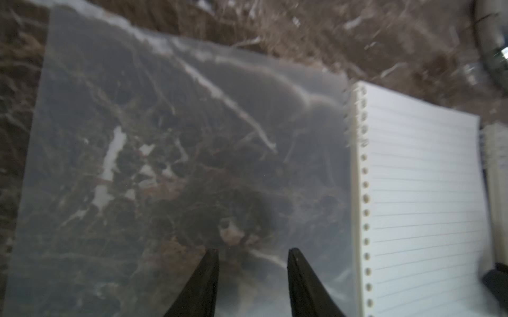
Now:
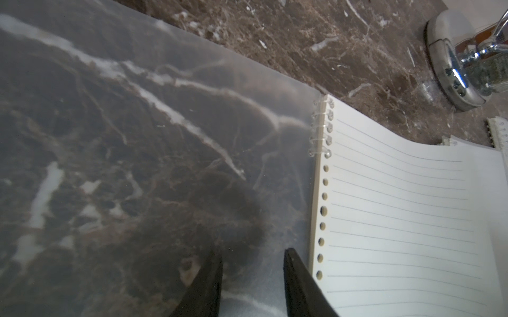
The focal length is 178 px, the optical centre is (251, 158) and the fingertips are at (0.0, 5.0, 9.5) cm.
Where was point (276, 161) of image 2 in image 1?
[306, 138]
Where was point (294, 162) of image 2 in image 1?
[323, 140]
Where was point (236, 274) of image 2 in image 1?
[267, 237]
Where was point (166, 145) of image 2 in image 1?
[207, 117]
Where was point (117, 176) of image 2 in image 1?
[168, 142]
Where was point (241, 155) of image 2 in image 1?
[274, 130]
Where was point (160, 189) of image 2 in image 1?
[202, 156]
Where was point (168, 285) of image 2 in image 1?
[210, 239]
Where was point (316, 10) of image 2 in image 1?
out of view
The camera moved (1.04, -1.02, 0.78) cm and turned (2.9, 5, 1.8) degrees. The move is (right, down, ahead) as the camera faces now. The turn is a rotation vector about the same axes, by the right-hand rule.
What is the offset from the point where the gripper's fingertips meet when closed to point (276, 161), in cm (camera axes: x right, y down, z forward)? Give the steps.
Match in image 1: (306, 138)
Lens distortion: small
With the camera's turn undone = (306, 138) rotated by (-2.9, -5, -1.8) degrees = (289, 146)
Disparity in y = 146 − 161 = -15 px
Pixels from centre = 146 − 158 = -12 px
Depth = (focal length × move down − pixels from centre × move ahead) ÷ disparity = (178 × (-1.02) − (-12) × 0.78) ÷ (-15) = (-181.56 − (-9.36)) ÷ (-15) = -172.2 ÷ (-15) = 11.5 cm
Right of the camera = (x − centre x) × depth ÷ focal length = (276 − 251) × 11.5 ÷ 178 = 1.6 cm
Down from the camera = (y − centre y) × depth ÷ focal length = (161 − 158) × 11.5 ÷ 178 = 0.2 cm
Offset = (right, down, depth) − fingertips = (1.6, 0.2, 11.5) − (0.0, 5.0, 9.5) = (1.6, -4.8, 2.0) cm
Would the fingertips close on that exact spot? no
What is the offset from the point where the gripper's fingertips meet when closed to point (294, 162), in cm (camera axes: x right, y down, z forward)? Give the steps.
Match in image 1: (323, 140)
Lens distortion: small
With the camera's turn undone = (323, 140) rotated by (-2.9, -5, -1.8) degrees = (305, 148)
Disparity in y = 148 − 162 = -14 px
Pixels from centre = 148 − 158 = -10 px
Depth = (focal length × move down − pixels from centre × move ahead) ÷ disparity = (178 × (-1.02) − (-10) × 0.78) ÷ (-14) = (-181.56 − (-7.8)) ÷ (-14) = -173.76 ÷ (-14) = 12.4 cm
Right of the camera = (x − centre x) × depth ÷ focal length = (294 − 251) × 12.4 ÷ 178 = 3.0 cm
Down from the camera = (y − centre y) × depth ÷ focal length = (162 − 158) × 12.4 ÷ 178 = 0.3 cm
Offset = (right, down, depth) − fingertips = (3.0, 0.3, 12.4) − (0.0, 5.0, 9.5) = (3.0, -4.7, 2.9) cm
Would the fingertips close on that exact spot? no
